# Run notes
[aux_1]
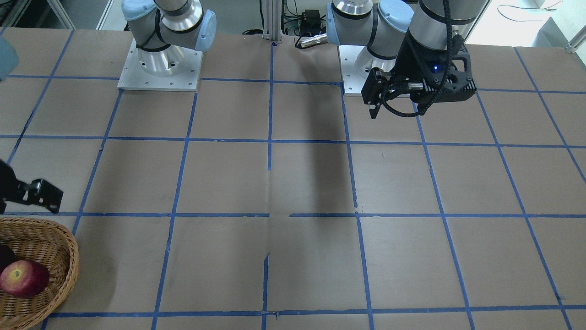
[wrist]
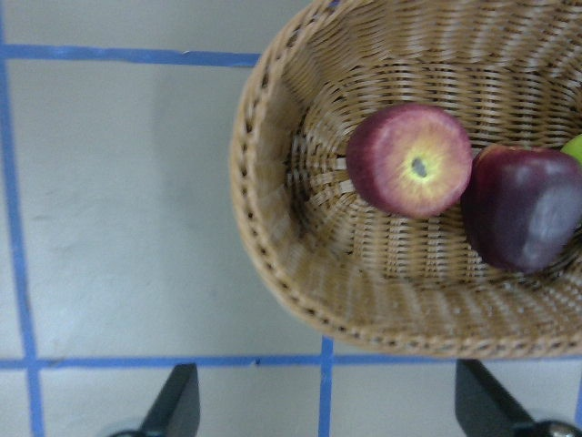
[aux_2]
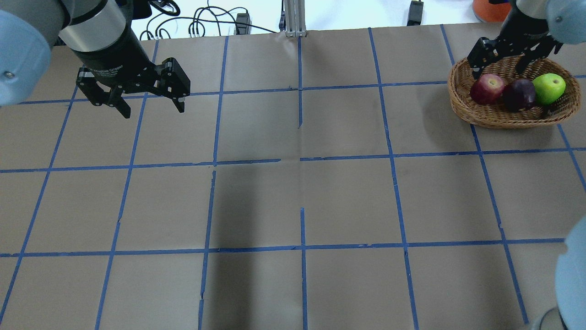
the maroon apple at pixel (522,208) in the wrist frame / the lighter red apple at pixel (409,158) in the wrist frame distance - 7.9 centimetres
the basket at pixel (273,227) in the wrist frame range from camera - 27.4 centimetres
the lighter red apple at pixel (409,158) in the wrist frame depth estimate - 25.2 centimetres
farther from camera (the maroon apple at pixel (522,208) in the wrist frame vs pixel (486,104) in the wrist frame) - pixel (486,104) in the wrist frame
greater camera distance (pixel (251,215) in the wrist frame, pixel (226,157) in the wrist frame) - pixel (226,157) in the wrist frame
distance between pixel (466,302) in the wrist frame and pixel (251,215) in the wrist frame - 17.9 centimetres
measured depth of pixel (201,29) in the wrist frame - 29.7 centimetres
